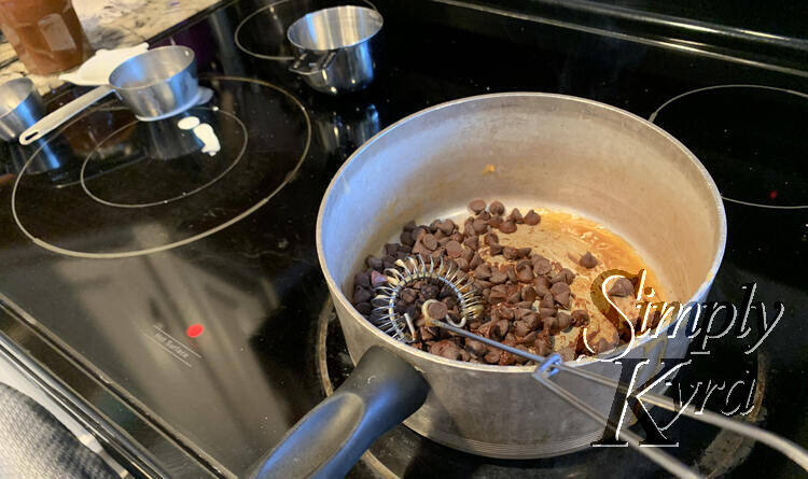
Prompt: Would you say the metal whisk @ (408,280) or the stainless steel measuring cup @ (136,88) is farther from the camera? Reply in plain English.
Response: My answer is the stainless steel measuring cup.

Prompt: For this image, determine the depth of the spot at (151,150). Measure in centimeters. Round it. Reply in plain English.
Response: 55 cm, roughly.

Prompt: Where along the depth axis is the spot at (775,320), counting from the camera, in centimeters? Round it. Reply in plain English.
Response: It's about 37 cm away.

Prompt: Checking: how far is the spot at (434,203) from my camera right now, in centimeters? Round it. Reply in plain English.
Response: About 47 cm.

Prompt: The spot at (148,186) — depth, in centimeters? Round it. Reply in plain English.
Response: It's about 51 cm away.

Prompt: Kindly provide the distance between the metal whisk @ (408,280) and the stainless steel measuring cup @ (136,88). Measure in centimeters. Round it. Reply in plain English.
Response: 29 cm

